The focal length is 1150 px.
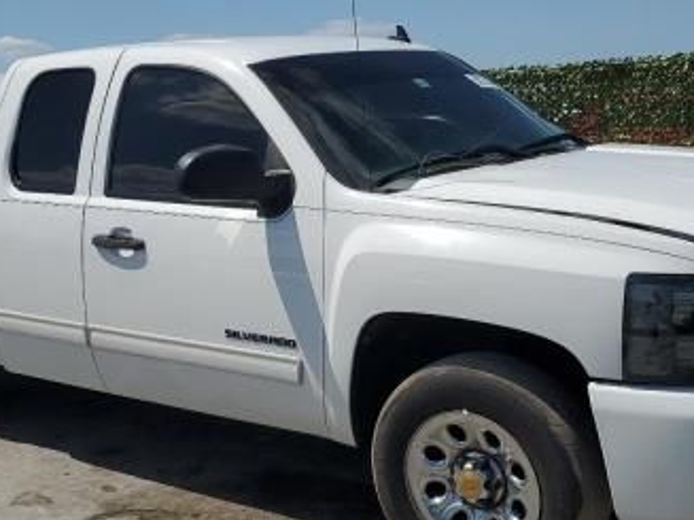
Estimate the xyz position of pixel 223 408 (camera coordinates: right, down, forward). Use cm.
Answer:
(-49, 59, 453)

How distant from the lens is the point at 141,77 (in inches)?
188

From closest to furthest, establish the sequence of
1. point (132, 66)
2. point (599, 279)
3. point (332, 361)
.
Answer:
point (599, 279) < point (332, 361) < point (132, 66)

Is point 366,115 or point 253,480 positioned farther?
point 253,480

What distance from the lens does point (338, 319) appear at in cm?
402

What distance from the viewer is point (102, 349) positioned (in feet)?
15.7

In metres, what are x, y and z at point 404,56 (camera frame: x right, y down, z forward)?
(0.25, -0.89, 5.08)

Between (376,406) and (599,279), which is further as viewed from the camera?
(376,406)

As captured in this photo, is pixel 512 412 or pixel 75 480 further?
pixel 75 480

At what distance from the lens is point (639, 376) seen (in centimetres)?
339

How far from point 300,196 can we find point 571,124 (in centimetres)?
1194

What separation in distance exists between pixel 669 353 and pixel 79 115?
2.77m

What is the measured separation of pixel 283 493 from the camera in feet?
16.5

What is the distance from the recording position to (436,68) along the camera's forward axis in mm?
5080

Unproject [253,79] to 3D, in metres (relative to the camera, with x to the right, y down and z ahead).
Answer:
(-0.36, -0.69, 4.40)

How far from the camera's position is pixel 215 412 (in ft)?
15.1

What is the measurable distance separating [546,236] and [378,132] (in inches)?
40.5

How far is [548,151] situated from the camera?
4.74 m

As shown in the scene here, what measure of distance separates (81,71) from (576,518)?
2.86m

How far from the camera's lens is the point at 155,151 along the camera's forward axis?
15.3 feet

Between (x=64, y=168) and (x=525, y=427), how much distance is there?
2.40 meters

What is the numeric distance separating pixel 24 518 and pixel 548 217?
8.72ft

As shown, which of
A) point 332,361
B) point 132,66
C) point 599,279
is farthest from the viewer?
point 132,66
